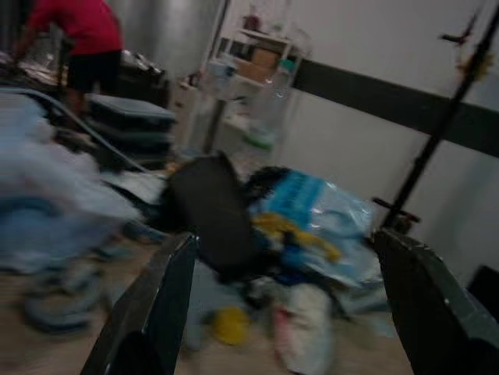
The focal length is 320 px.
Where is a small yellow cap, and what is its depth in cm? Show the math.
Position in the image: (214, 324)
Edges: (225, 344), (234, 306)
Size in the image = sqrt((234 - 225)**2 + (344 - 306)**2) = 39 px
Real size ~ 3.7 cm
Distance from the camera = focal length * real size / size in the image = 320 * 3.7 / 39 = 30.4 cm
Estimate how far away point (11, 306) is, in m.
0.254
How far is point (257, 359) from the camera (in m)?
0.278
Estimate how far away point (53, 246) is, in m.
0.284
